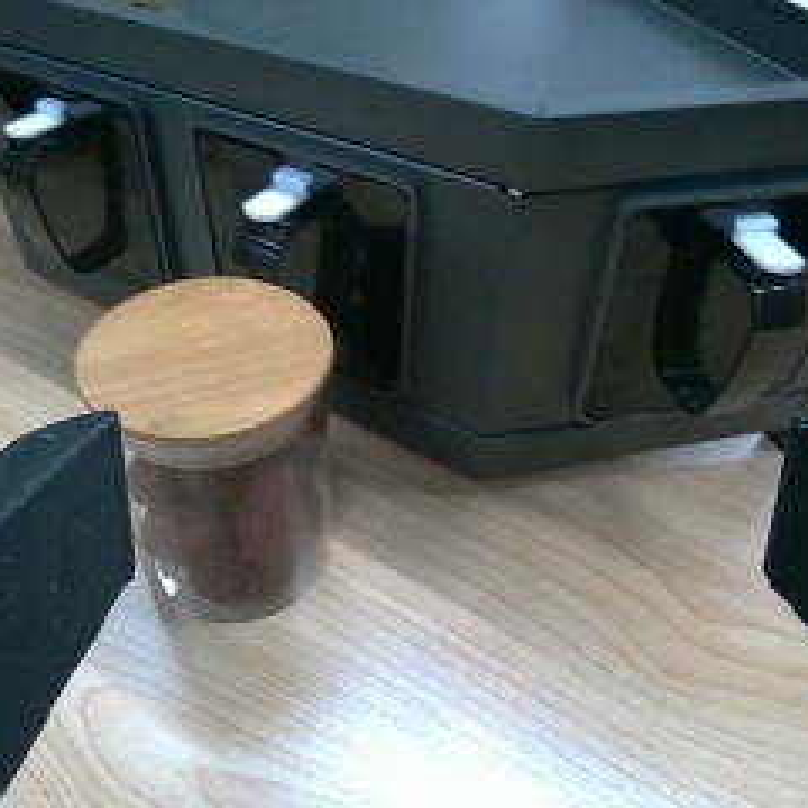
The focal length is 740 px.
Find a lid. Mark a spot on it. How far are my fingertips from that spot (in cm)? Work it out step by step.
Where the fingertips would meet: at (440, 449), depth ≈ 11.2 cm
Lid: at (207, 358), depth ≈ 16.8 cm
Ahead = object depth − fingertip depth = 16.8 − 11.2 = 5.6 cm
Right of the fingertips ≈ -4.9 cm
Down from the fingertips ≈ -1.8 cm
Distance = √(ahead² + right² + down²) = √(5.6² + (-4.9)² + (-1.8)²) = 7.7 cm
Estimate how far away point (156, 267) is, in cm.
25.6
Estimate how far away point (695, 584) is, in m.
0.21
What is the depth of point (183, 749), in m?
0.17
